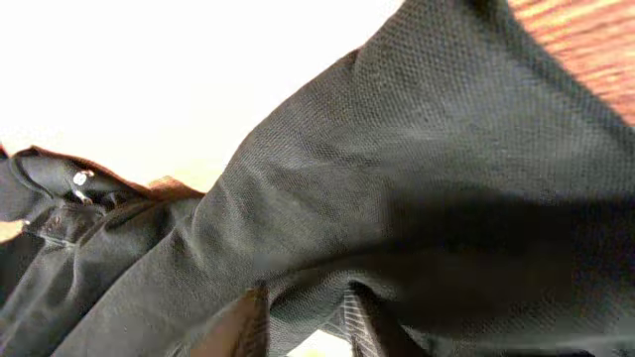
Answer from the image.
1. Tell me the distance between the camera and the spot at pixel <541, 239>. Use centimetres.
7.7 centimeters
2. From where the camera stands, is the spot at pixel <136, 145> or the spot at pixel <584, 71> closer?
the spot at pixel <584, 71>
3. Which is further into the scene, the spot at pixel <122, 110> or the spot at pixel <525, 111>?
the spot at pixel <122, 110>
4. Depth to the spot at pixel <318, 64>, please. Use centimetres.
9.0 centimeters
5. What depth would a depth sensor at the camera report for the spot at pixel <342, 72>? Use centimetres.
8.1 centimeters
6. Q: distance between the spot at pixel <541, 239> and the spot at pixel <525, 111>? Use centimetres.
3.5 centimeters
